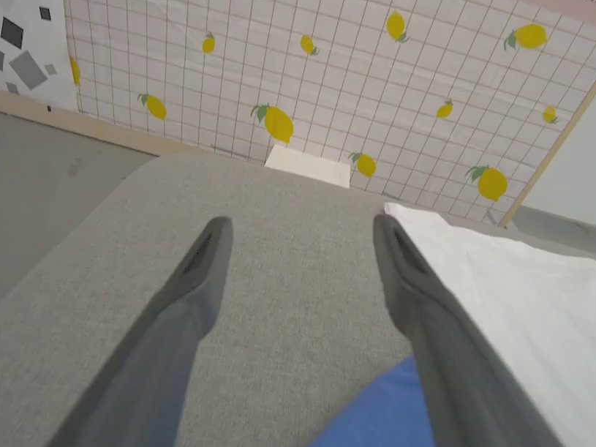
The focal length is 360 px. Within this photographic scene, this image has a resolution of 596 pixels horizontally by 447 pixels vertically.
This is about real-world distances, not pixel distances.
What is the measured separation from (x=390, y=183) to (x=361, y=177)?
3.18 inches

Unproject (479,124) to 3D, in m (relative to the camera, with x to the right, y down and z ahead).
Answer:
(0.443, -0.243, 0.875)

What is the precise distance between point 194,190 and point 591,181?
1.255 metres

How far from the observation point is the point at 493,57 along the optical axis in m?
0.780

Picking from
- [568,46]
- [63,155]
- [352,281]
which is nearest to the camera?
[352,281]

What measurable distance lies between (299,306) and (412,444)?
0.123m

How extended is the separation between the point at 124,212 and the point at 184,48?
0.662 metres

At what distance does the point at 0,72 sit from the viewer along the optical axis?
96.1 centimetres

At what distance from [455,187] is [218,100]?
680 mm

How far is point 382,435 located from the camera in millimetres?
227

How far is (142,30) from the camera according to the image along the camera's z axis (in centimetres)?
84.0

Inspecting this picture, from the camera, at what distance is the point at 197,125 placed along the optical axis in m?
0.980

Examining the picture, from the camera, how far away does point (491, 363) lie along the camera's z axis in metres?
0.076

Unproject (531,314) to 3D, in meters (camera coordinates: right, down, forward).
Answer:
(0.224, 0.087, 0.353)

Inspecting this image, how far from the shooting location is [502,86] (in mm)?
814

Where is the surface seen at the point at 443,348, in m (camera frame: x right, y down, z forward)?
(0.033, 0.028, 0.083)

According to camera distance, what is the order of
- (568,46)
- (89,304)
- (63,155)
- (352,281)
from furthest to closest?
1. (63,155)
2. (568,46)
3. (352,281)
4. (89,304)

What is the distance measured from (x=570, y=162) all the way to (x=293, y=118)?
85.8cm

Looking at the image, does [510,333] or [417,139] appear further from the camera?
[417,139]

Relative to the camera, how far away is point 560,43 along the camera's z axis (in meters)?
0.745

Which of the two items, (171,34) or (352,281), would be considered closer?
(352,281)

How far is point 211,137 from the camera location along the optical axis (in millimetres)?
998

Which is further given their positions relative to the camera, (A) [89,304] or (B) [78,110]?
(B) [78,110]
